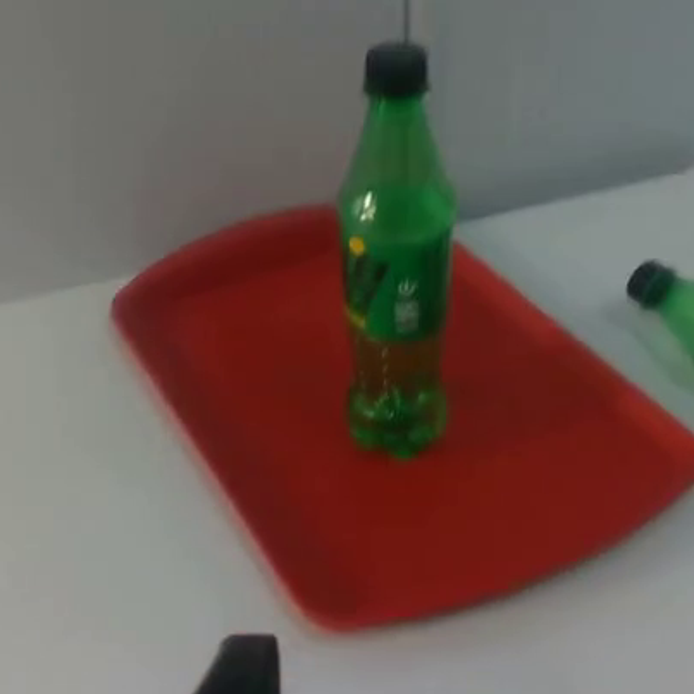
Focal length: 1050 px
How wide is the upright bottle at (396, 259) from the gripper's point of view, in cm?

About 5.5 centimeters.

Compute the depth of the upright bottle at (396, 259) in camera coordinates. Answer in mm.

520 millimeters from the camera.

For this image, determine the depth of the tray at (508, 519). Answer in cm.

58.2 centimeters, roughly.

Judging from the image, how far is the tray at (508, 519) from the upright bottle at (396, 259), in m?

The distance is about 0.162 meters.

